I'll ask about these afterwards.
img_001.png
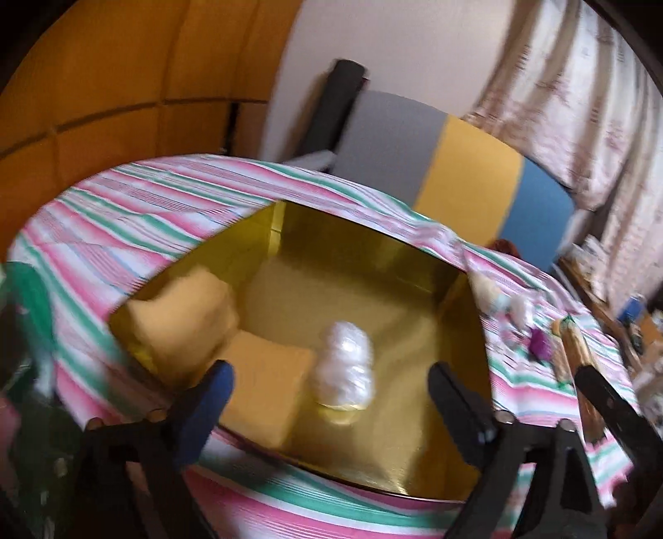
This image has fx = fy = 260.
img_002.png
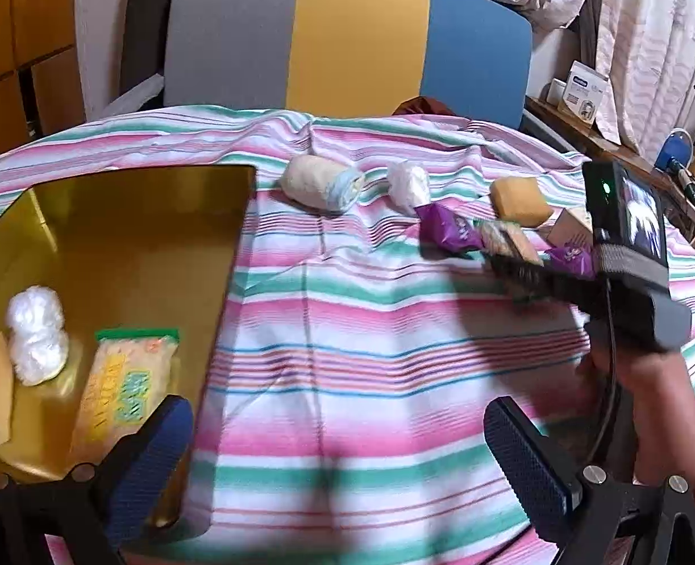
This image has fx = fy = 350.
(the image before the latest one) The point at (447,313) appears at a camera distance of 12.0 inches.
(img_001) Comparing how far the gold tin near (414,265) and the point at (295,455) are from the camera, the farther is the gold tin near (414,265).
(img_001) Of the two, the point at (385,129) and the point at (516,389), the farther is the point at (385,129).
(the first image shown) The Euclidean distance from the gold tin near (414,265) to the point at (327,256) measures 4.5 inches.
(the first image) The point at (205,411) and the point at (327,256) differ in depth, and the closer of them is the point at (205,411).
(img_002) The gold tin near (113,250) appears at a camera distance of 10.3 inches.
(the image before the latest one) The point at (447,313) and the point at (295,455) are 9.9 inches apart.
